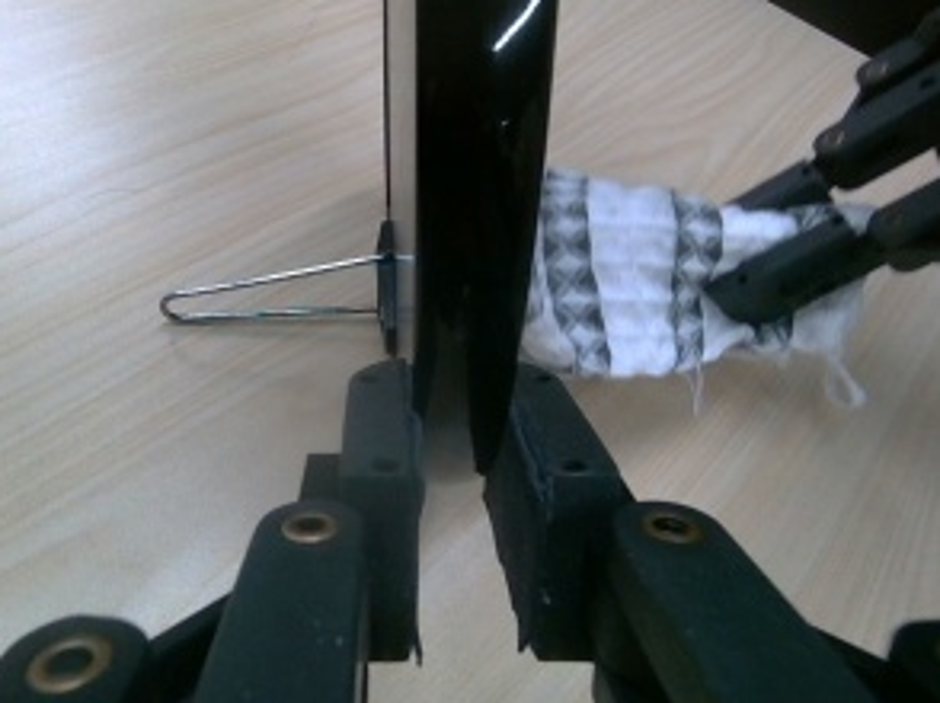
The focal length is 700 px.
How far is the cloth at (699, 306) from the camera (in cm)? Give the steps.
True span ≈ 5.1 cm
Opposite edges: (691, 373), (712, 205)
Span in pixels = √((712 − 691)² + (373 − 205)²) = 169 px
Depth = focal length × true span ÷ span in pixels = 700 × 5.1 ÷ 169 = 21.1 cm
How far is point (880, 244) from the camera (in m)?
0.18
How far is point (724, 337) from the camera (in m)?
0.20
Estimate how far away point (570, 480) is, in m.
0.07
